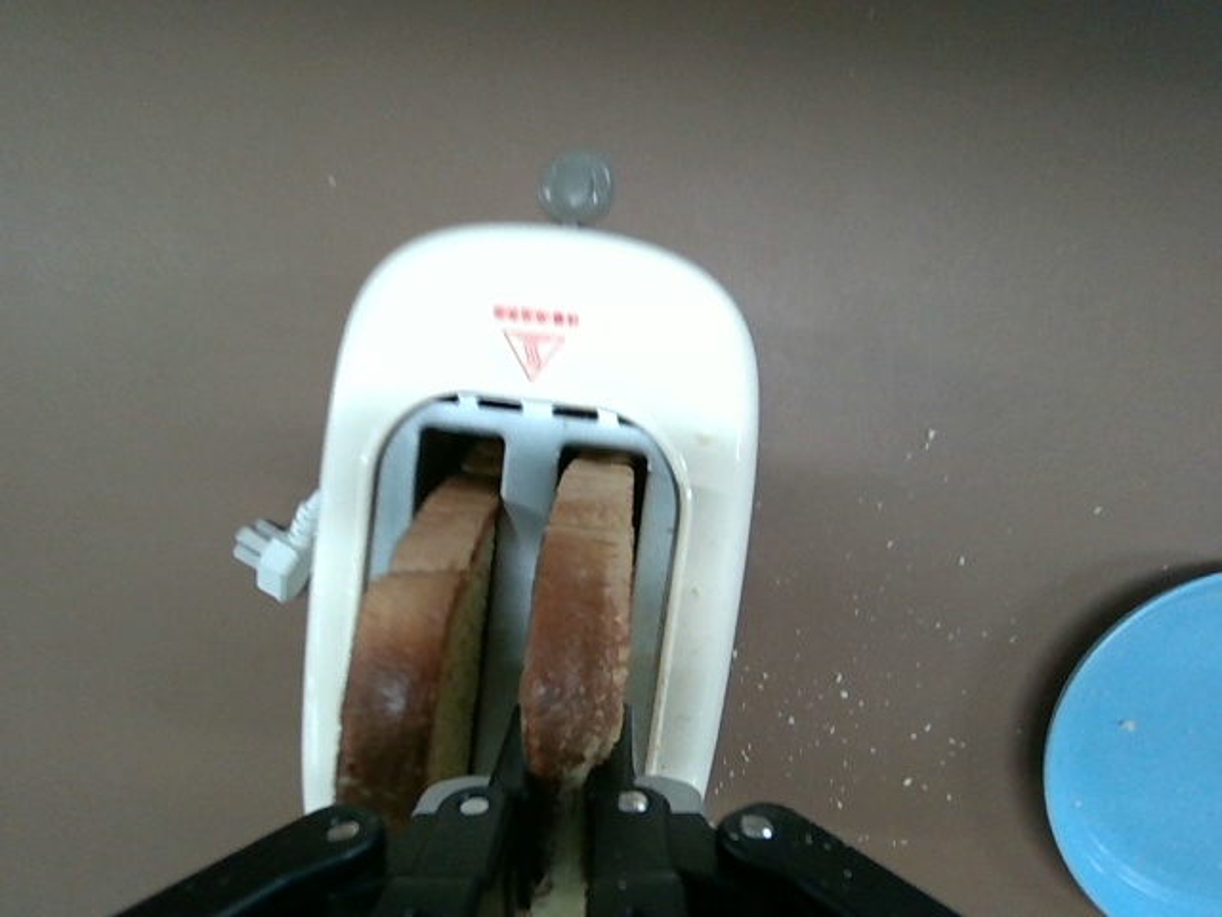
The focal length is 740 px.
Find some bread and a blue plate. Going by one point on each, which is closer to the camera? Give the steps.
Bread: at (575, 669), depth ≈ 13.0 cm
Blue plate: at (1135, 736), depth ≈ 35.9 cm
Comparison: 13.0 < 35.9
Closer to the camera: bread
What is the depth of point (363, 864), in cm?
10.7
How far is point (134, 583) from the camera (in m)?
0.395
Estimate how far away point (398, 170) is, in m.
0.364
